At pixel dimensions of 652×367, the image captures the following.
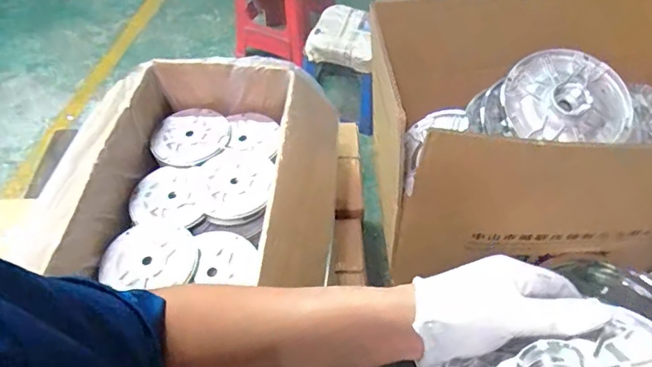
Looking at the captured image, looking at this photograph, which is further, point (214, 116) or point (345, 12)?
point (345, 12)

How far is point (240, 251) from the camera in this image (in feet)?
2.398

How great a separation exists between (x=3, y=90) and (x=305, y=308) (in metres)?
2.214

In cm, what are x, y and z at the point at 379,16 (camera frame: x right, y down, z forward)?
(7.2, -22.4, 65.8)

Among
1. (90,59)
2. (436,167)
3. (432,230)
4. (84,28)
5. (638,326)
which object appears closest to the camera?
(638,326)

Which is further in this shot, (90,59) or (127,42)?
(127,42)

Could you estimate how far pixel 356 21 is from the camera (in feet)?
5.393

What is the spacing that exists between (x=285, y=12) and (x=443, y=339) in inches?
64.17

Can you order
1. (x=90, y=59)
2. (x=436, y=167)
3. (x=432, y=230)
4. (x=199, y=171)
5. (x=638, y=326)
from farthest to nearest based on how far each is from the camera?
(x=90, y=59) > (x=199, y=171) > (x=432, y=230) > (x=436, y=167) > (x=638, y=326)

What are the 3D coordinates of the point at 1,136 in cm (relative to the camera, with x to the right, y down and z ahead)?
(-127.1, -18.3, 192.8)

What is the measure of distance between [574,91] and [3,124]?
80.75 inches

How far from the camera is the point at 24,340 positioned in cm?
22.4

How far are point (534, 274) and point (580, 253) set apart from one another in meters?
0.371

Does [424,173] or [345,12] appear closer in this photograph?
[424,173]

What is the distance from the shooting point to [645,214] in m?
0.588

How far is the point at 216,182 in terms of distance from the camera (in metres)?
0.794

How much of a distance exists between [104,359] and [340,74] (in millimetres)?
1776

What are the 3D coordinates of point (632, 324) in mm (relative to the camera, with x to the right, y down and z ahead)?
(192, 88, 306)

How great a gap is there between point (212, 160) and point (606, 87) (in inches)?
22.92

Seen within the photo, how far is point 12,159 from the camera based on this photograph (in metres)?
1.752

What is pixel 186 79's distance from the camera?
2.887 feet

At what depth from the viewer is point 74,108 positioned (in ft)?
5.937

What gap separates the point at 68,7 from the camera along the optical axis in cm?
215.2
